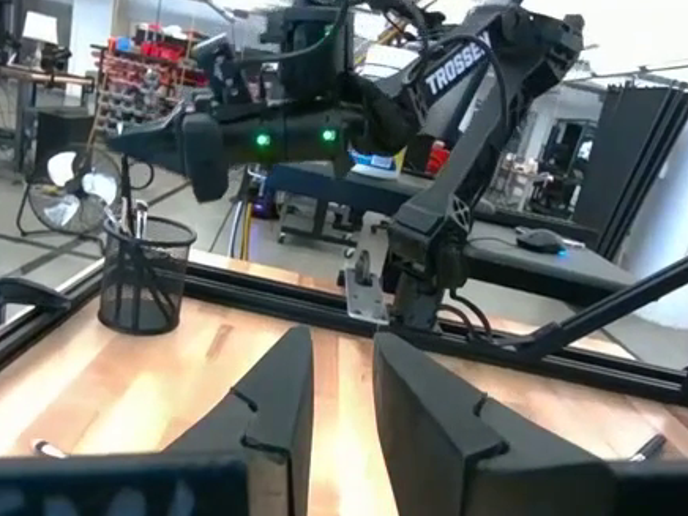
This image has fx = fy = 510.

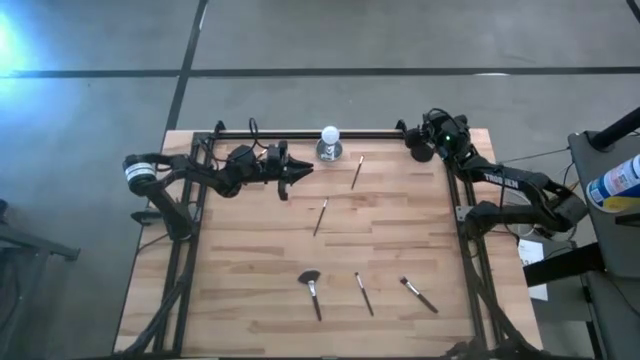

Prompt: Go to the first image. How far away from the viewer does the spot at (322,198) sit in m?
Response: Somewhere near 0.922 meters.

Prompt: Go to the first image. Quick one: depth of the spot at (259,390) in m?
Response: About 0.074 meters.

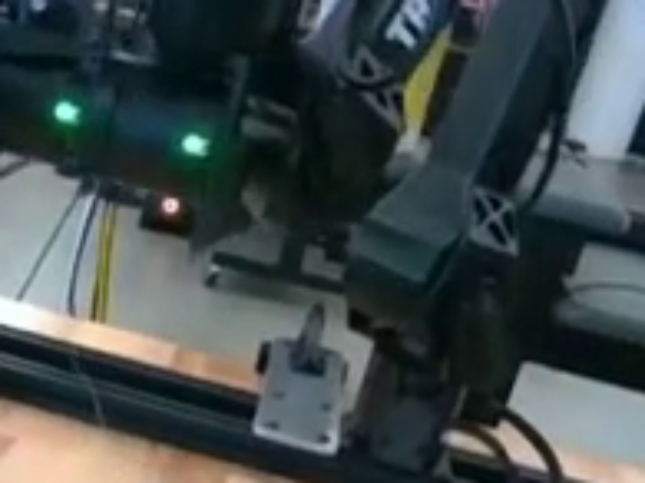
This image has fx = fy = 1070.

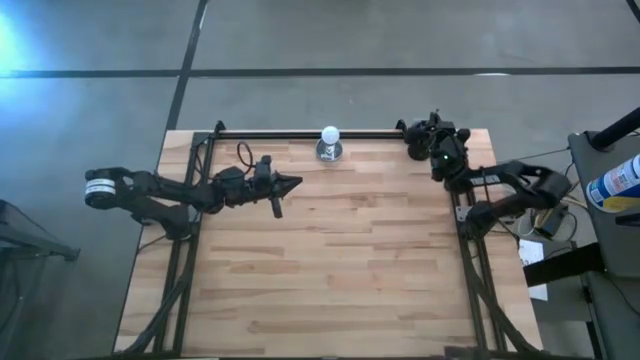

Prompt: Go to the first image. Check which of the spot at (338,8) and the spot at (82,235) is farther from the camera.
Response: My answer is the spot at (82,235).

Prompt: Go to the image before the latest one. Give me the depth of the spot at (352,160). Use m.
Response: Its depth is about 0.520 meters.

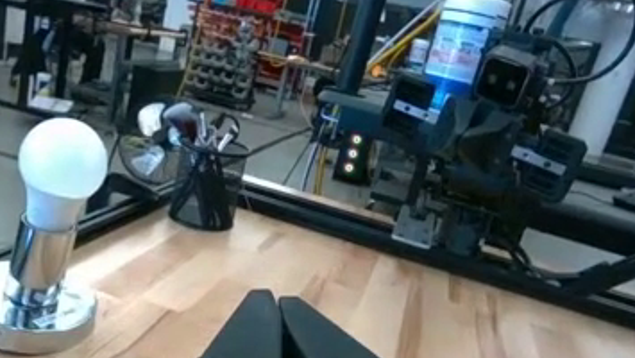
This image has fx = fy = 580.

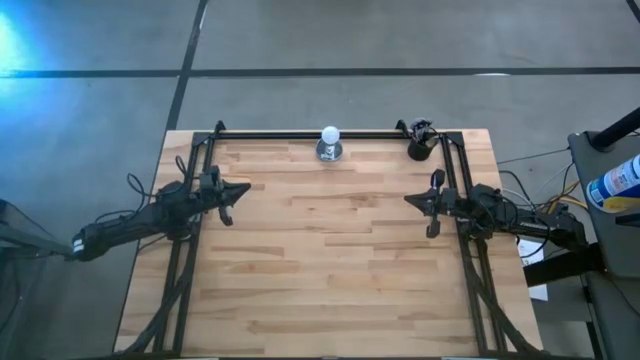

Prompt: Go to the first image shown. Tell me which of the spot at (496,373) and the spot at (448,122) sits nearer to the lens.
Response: The spot at (496,373) is the nearer one.

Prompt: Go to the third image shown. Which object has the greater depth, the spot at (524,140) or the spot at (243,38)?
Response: My answer is the spot at (524,140).

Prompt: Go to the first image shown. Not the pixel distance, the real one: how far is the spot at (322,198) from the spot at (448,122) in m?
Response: Just about 0.254 meters.

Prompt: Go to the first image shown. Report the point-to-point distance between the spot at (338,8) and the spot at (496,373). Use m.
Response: Roughly 0.425 meters in a straight line.

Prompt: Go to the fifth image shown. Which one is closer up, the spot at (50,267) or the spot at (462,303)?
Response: Going with the spot at (50,267).

